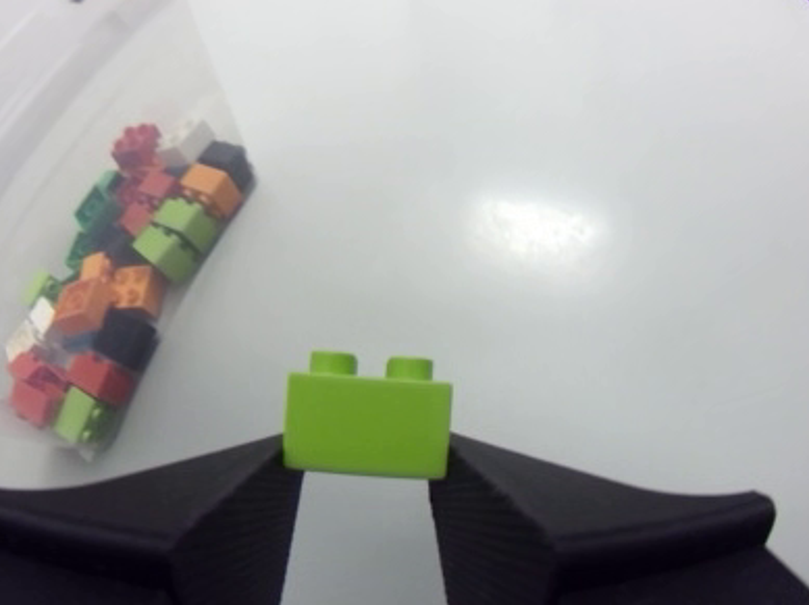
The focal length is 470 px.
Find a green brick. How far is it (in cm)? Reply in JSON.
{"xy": [367, 423], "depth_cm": 8.7}
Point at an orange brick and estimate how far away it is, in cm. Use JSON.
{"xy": [209, 188], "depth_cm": 28.4}
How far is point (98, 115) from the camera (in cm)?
18.1
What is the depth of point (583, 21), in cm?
33.4
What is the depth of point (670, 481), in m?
0.187
